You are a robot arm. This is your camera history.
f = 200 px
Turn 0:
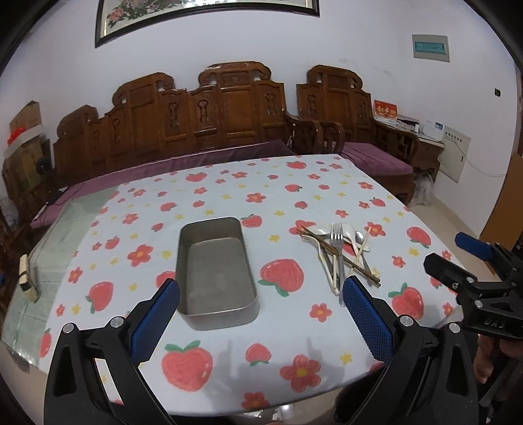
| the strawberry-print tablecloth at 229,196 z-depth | 583 mm |
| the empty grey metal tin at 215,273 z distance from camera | 359 mm |
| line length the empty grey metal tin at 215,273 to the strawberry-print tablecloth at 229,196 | 281 mm |
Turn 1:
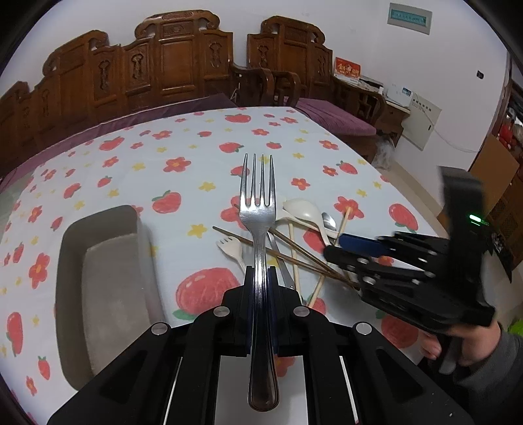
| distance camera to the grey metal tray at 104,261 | 208 mm |
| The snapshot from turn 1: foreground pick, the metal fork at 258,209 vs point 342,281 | the metal fork at 258,209 |
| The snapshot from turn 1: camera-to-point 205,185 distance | 330 mm |
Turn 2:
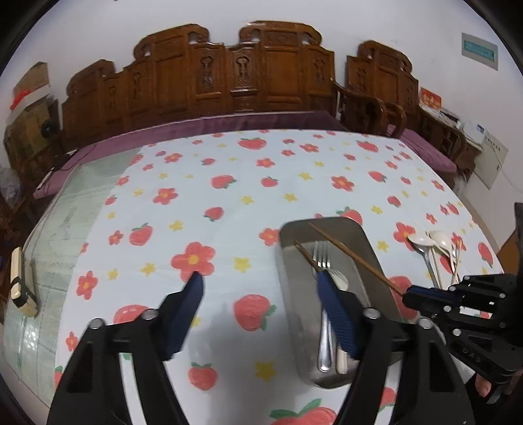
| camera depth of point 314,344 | 203 mm |
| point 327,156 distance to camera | 504 mm |
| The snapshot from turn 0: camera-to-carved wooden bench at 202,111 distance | 1229 mm |
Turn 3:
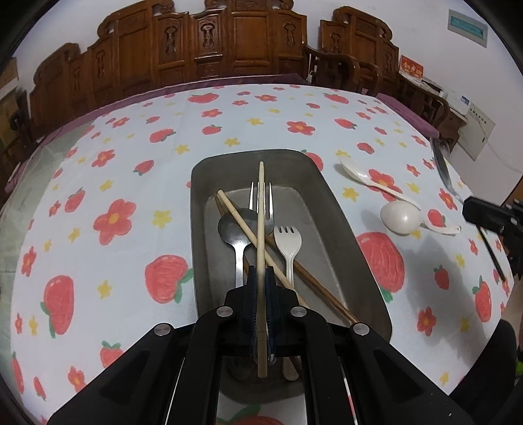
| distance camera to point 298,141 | 315 mm |
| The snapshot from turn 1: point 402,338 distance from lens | 183 mm |
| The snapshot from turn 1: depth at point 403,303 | 102 mm |
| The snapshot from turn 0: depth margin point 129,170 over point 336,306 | 888 mm |
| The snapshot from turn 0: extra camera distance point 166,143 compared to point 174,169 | 171 mm |
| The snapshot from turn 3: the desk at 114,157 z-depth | 286 mm |
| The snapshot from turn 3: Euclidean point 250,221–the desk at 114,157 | 306 mm |
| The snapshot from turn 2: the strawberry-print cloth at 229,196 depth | 386 mm |
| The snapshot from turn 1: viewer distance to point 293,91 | 720 mm |
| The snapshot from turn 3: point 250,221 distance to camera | 185 mm |
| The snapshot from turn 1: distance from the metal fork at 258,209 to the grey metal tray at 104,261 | 228 mm |
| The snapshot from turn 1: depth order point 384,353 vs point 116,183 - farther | point 116,183 |
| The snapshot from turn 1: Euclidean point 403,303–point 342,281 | 133 mm |
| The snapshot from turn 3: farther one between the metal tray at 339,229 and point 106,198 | point 106,198 |
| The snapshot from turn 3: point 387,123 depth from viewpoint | 432 mm |
